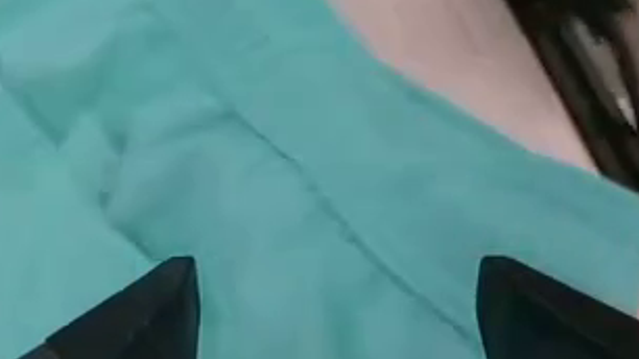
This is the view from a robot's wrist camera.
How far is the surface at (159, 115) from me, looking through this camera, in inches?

10.0

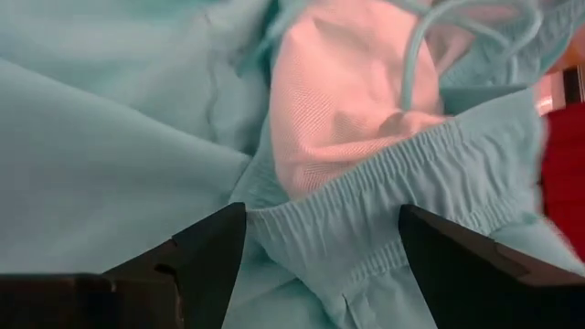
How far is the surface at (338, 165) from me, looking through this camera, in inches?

4.5

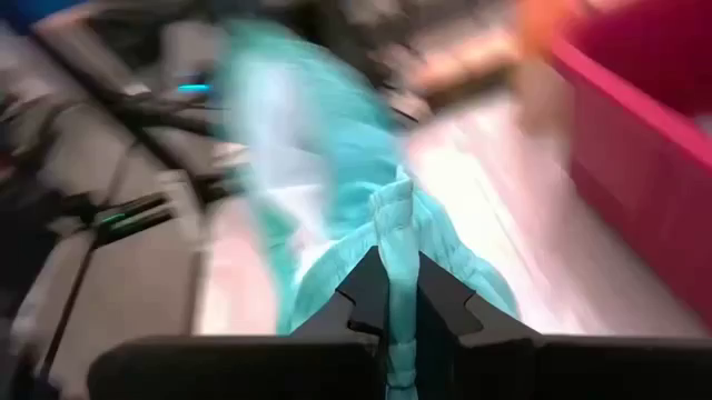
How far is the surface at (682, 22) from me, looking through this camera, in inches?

14.4

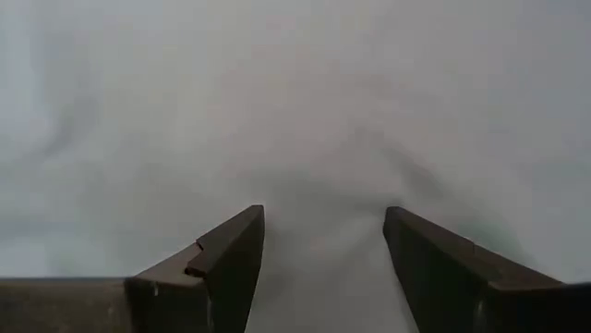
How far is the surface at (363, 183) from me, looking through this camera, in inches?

4.7

